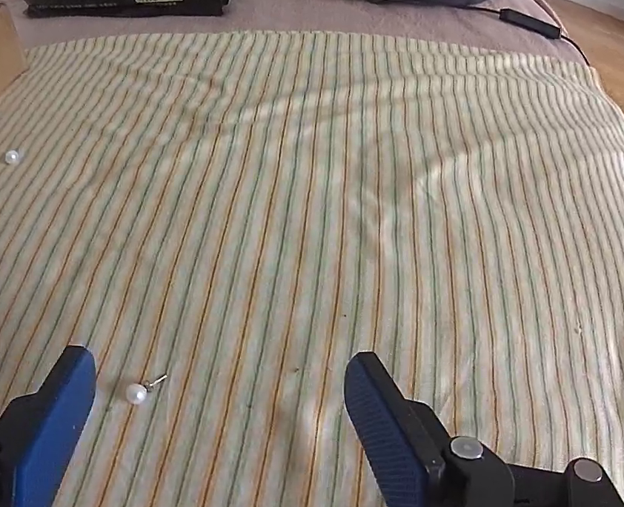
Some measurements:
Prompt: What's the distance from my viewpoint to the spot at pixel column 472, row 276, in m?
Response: ~0.212 metres

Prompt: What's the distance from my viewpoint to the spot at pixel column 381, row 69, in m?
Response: ~0.303 metres

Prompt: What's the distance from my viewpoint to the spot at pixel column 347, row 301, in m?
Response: ~0.199 metres

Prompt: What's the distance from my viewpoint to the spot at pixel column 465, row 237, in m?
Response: ~0.225 metres

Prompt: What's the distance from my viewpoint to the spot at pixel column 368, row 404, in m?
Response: ~0.101 metres

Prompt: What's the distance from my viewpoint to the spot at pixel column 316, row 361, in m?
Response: ~0.183 metres

